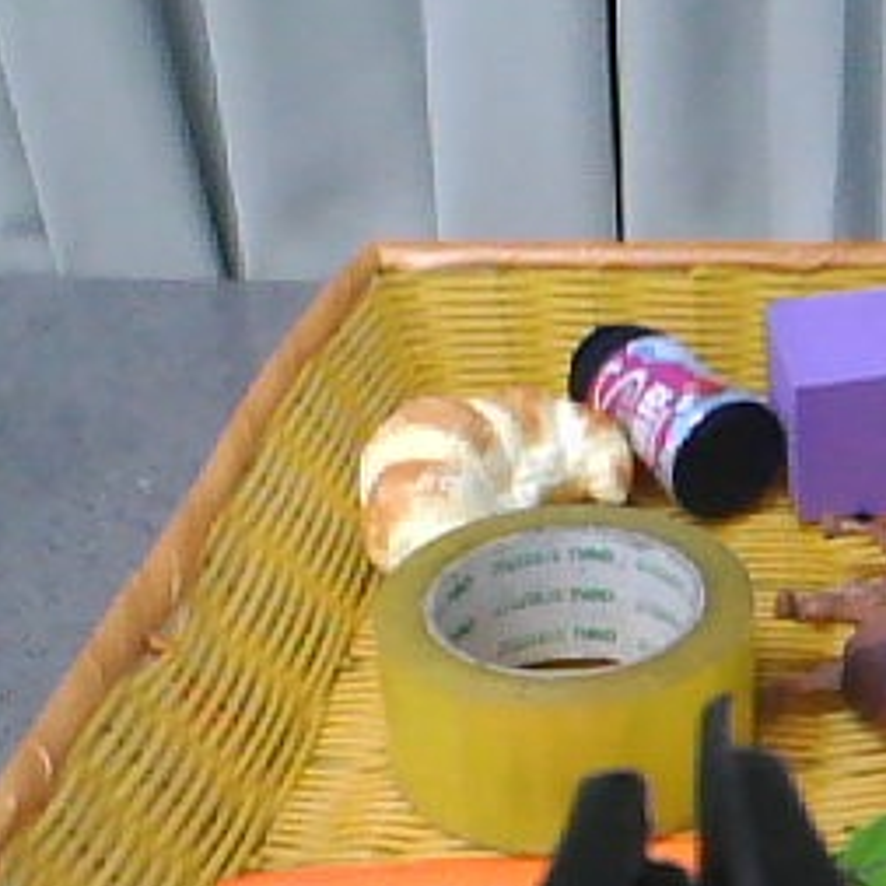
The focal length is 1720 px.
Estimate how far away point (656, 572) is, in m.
0.521
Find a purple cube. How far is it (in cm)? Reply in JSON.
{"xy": [870, 376], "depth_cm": 58.0}
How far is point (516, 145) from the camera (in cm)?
80.3
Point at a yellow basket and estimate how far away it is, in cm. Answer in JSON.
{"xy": [211, 744], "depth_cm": 48.2}
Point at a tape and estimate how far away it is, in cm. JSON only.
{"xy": [562, 642], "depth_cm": 54.4}
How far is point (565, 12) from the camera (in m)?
0.765
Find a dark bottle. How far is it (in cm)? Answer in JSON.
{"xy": [702, 432], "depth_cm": 59.5}
